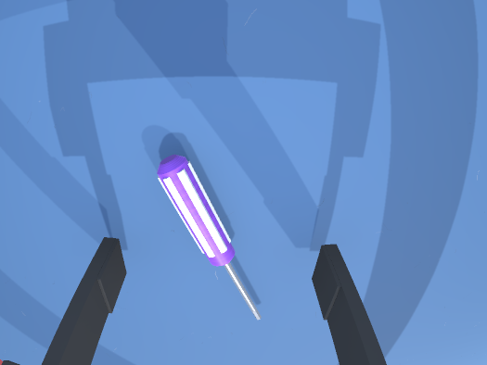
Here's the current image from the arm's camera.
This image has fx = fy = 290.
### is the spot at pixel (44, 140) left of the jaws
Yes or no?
Yes

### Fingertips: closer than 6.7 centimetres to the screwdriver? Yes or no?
Yes

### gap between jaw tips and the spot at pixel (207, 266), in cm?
1.9

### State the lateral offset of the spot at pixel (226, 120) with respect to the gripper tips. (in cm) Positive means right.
0.3

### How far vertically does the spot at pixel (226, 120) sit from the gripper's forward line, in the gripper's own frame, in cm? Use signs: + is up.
6.8

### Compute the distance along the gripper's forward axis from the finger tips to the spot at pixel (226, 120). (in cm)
1.2

